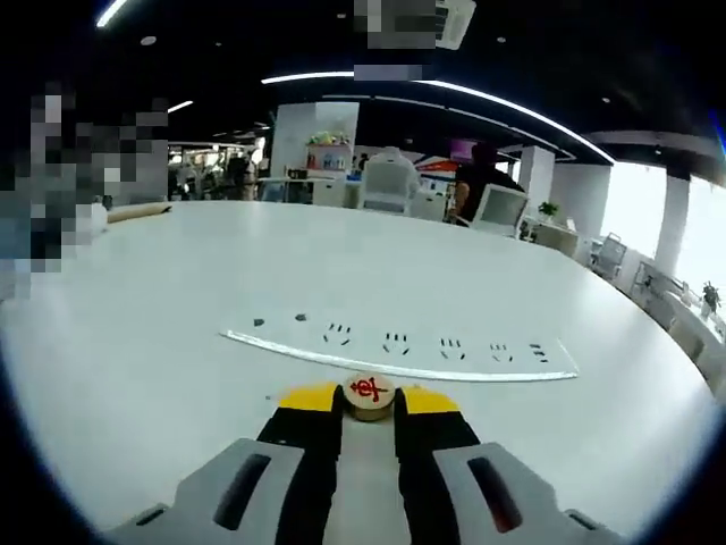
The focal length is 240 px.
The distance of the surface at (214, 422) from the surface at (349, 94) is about 17.7 ft.
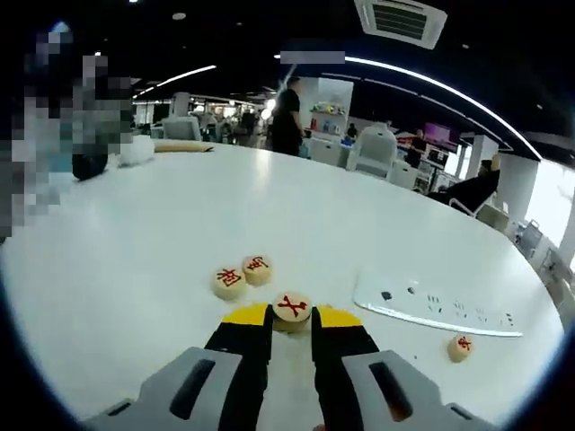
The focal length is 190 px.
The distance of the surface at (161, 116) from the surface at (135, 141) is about 17.7 ft.
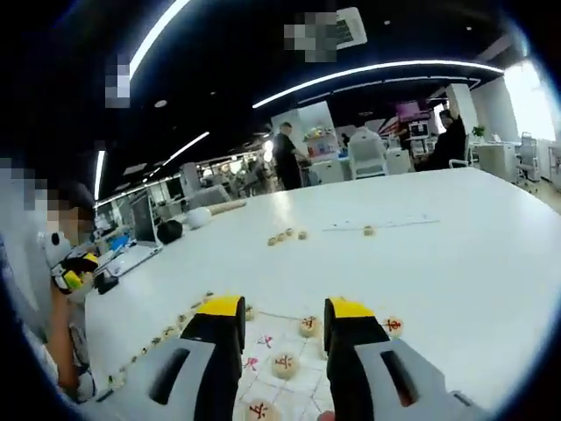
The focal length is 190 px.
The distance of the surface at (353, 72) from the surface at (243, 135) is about 11.5 ft.
